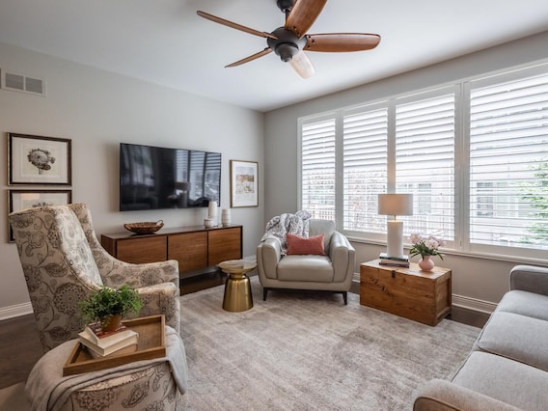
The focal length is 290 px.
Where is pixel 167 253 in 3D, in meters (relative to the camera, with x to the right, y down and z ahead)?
(-1.30, 0.58, 3.47)

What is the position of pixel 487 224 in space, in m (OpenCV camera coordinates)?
(2.18, 0.19, 2.93)

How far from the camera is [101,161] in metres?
3.40

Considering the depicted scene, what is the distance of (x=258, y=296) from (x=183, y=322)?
93cm

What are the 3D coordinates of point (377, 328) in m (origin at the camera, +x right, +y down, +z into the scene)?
(0.92, 1.09, 2.54)

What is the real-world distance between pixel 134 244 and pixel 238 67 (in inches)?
91.9

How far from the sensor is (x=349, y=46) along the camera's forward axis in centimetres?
223

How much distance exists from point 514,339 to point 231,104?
175 inches

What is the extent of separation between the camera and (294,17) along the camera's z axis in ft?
6.12

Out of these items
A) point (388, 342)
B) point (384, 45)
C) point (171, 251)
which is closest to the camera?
point (388, 342)

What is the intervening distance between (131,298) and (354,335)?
1.85 meters

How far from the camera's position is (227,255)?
410 centimetres

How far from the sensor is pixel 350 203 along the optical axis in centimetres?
407

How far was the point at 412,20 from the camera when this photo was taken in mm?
2428

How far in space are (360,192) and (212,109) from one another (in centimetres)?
258

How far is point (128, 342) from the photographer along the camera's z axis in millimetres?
1293

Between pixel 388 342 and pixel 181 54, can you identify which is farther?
pixel 181 54

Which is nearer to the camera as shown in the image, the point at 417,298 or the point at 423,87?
the point at 417,298

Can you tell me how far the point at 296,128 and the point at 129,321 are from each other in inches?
153

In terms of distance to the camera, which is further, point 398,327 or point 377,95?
point 377,95

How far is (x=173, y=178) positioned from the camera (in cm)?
389

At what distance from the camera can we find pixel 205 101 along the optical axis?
4.37 meters

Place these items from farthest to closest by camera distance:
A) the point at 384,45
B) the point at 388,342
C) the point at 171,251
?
the point at 171,251, the point at 384,45, the point at 388,342
